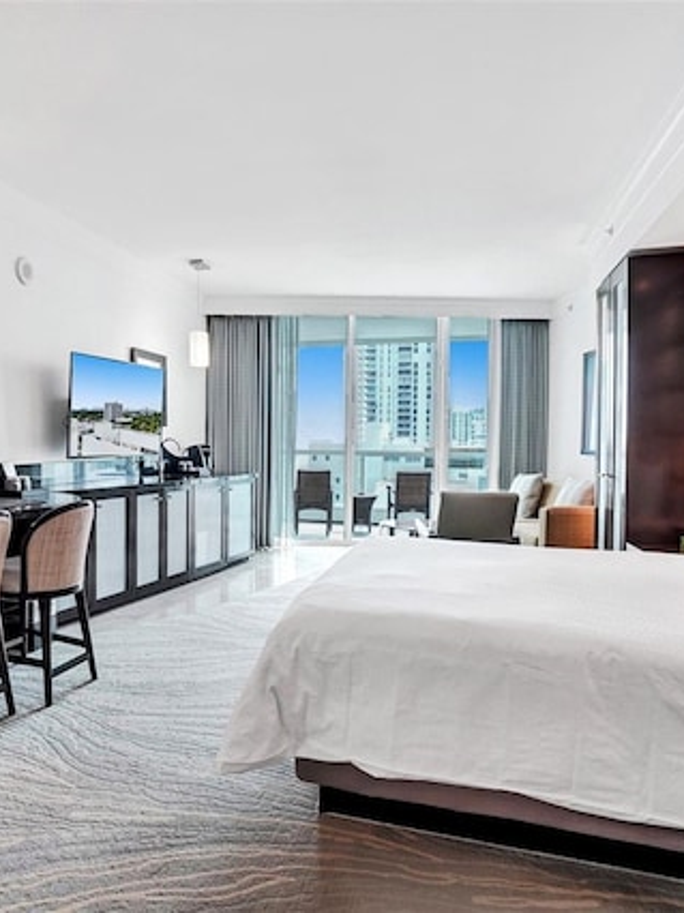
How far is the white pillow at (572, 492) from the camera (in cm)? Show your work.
Edges: (550, 501), (593, 501)
Real size ≈ 34.1 cm
Apparent size = 593 − 550 = 43 px
Focal length ≈ 750 px
Distance = focal length × real size / apparent size = 750 × 34.1 / 43 = 594.8 cm
